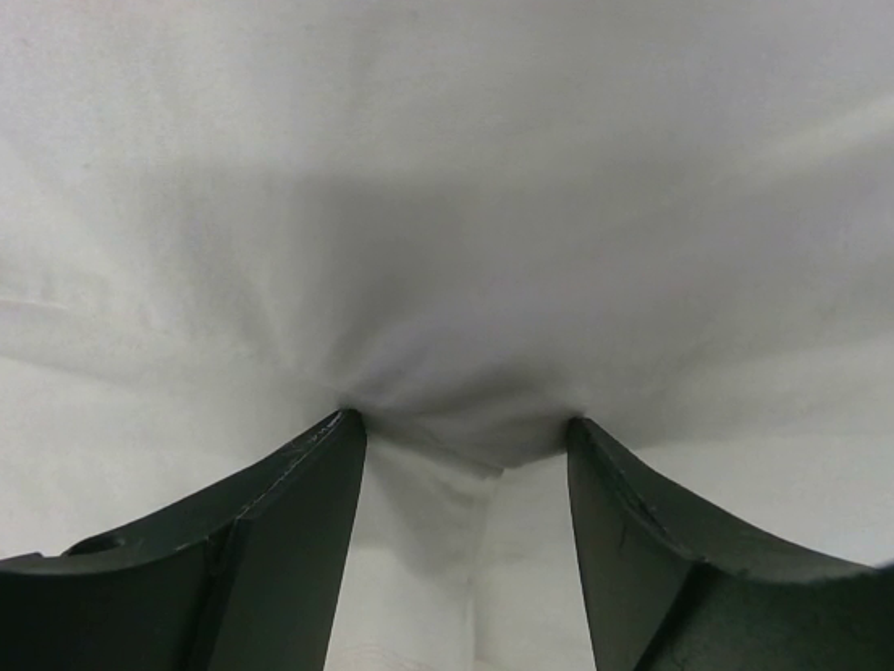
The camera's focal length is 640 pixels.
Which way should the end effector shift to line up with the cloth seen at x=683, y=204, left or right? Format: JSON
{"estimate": "right"}
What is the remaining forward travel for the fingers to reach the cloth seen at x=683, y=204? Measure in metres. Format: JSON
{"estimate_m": 0.017}
